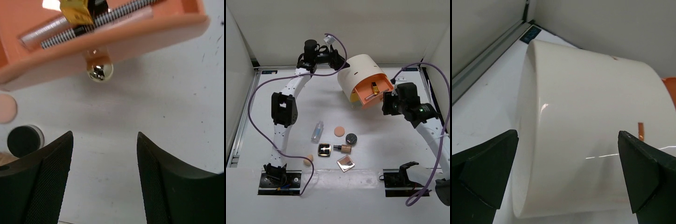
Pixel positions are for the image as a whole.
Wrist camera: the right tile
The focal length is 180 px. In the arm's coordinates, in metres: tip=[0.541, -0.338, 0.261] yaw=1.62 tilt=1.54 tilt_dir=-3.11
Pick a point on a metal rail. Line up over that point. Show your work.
Metal rail: pixel (469, 70)
Spot straight below the gripper: (561, 140)
Offset right in the image ≈ -0.174 m
Offset up in the image ≈ 0.275 m
Image right, in the arm's axes = (cos(yaw), sin(yaw)) = (cos(1.62), sin(1.62)) = (-0.049, 0.999)
Image up, in the arm's axes = (-sin(yaw), cos(yaw)) = (-0.999, -0.049)
Move = offset right × image right + offset up × image up = -0.174 × (-0.049, 0.999) + 0.275 × (-0.999, -0.049) = (-0.266, -0.187) m
Goal = tip + move = (0.541, -0.338) + (-0.266, -0.187) = (0.275, -0.525) m
Distance to move = √((-0.266)² + (-0.187)²) = 0.325 m
Lined up before the move (within 0.02 m)? 0.325 ≥ 0.02, so no
